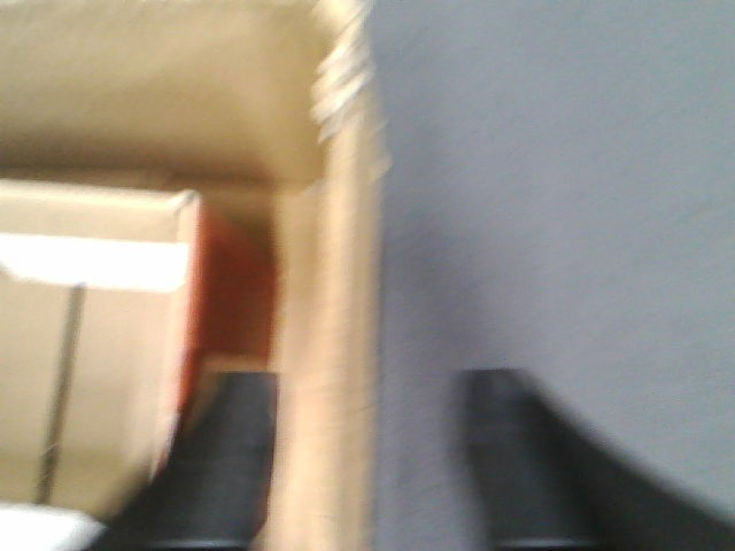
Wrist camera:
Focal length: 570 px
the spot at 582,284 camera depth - 37 cm
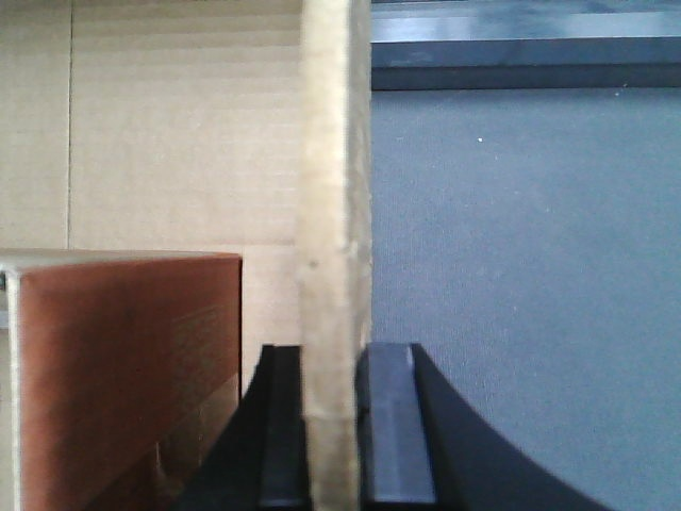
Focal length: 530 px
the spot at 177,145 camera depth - 27 cm
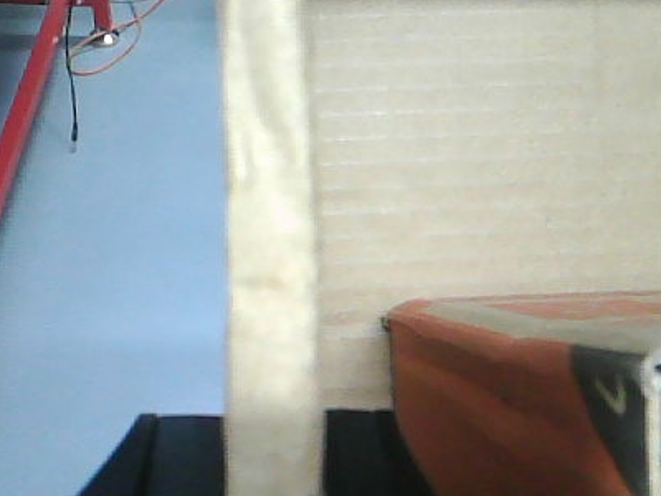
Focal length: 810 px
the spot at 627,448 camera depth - 13 cm
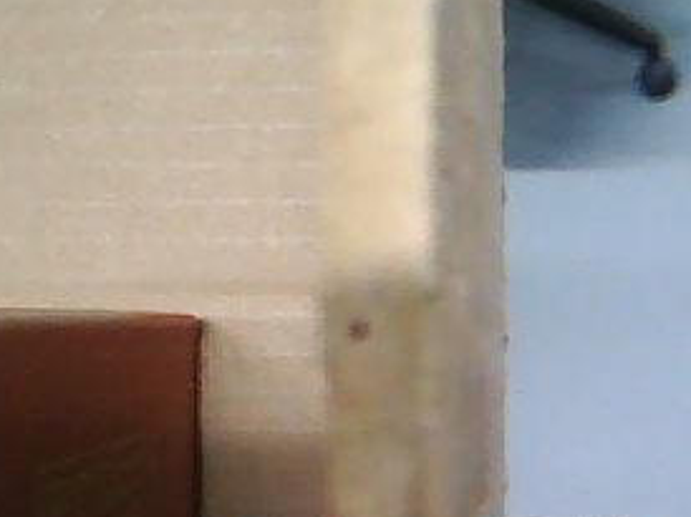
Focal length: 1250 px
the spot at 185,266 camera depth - 27 cm
